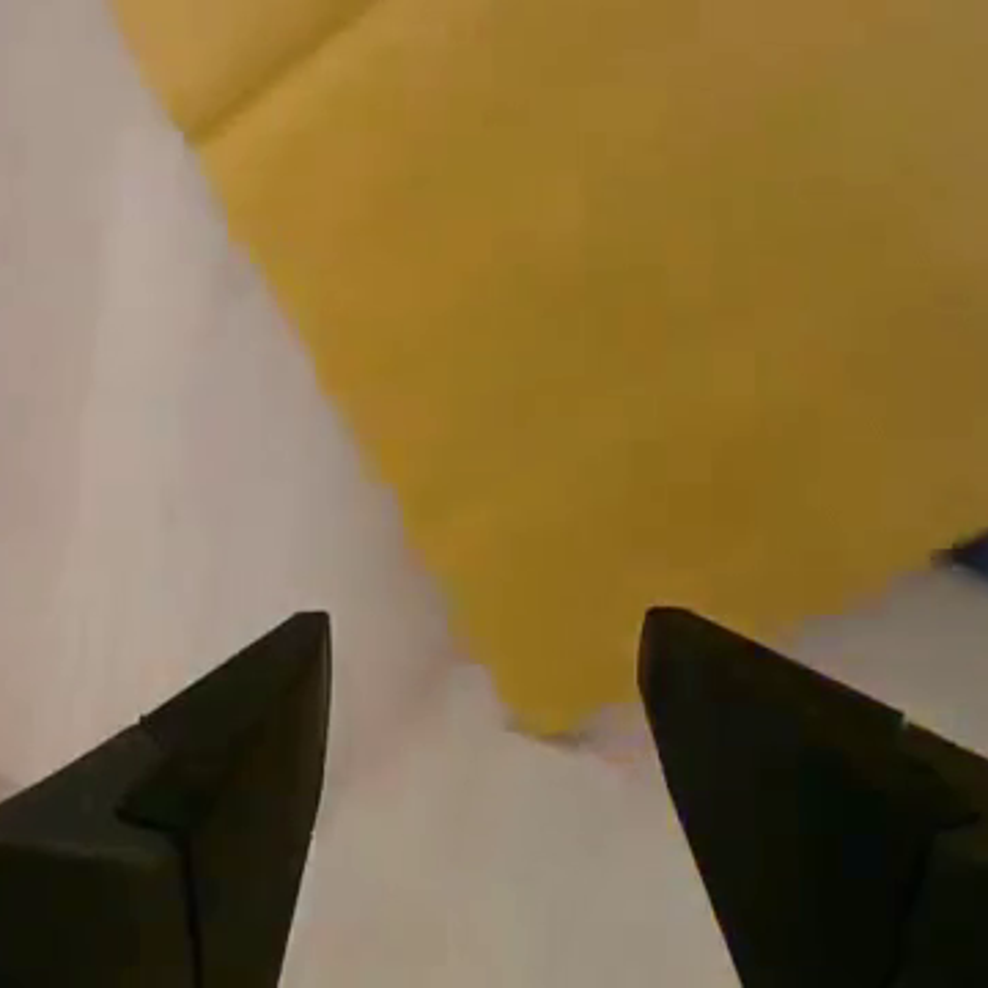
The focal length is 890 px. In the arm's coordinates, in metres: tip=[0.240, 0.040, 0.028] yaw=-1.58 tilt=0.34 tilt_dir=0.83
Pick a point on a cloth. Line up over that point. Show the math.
Cloth: pixel (767, 278)
Going straight down, the gripper lands at: (527, 598)
Offset right in the picture: about 0.034 m
Offset up in the picture: about 0.048 m
Picture right, in the arm's axes = (cos(yaw), sin(yaw)) = (cos(-1.58), sin(-1.58)) = (-0.009, -1.000)
Picture up, in the arm's axes = (-sin(yaw), cos(yaw)) = (1.000, -0.009)
Move = offset right * picture right + offset up * picture up = 0.034 * (-0.009, -1.000) + 0.048 * (1.000, -0.009) = (0.048, -0.034) m
New position = tip + move = (0.240, 0.040) + (0.048, -0.034) = (0.288, 0.006) m
Distance to move = sqrt(0.048^2 + (-0.034)^2) = 0.059 m
Lined up to begin with (within 0.02 m)? 0.059 >= 0.02, so no
